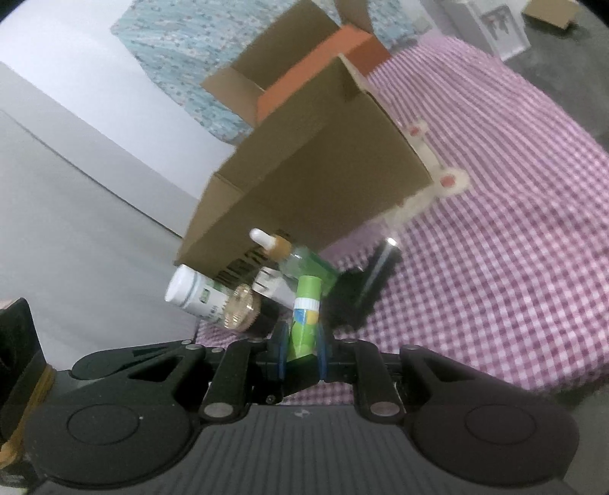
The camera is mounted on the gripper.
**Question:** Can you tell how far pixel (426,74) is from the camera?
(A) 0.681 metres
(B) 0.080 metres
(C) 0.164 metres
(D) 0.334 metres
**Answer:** D

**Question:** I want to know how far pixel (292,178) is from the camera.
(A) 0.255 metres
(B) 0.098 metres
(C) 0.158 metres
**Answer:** A

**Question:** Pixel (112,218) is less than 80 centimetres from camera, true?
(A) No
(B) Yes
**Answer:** A

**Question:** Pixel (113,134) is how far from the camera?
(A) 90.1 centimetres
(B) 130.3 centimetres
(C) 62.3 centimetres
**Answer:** A

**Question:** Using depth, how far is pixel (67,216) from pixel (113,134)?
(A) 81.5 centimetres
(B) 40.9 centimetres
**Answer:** B

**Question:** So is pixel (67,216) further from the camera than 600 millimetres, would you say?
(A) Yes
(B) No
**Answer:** A

